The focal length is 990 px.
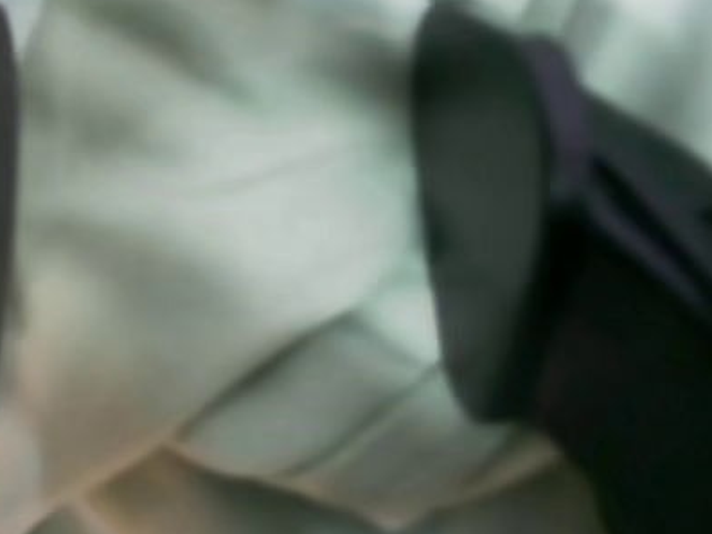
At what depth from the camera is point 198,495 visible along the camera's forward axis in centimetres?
15.0

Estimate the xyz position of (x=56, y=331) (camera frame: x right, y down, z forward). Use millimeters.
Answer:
(-43, 9, 140)

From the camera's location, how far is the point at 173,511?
15.1cm

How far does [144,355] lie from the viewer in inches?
5.39

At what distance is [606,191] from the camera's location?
0.086m

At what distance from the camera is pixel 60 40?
0.137 meters

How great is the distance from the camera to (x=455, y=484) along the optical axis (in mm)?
138

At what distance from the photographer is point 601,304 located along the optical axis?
0.085 metres

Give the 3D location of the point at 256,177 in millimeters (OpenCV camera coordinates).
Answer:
(-14, -13, 138)

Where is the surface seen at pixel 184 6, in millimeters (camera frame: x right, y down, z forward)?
(-24, -37, 134)

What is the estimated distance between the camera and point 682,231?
78mm

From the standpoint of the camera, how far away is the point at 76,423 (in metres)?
0.142
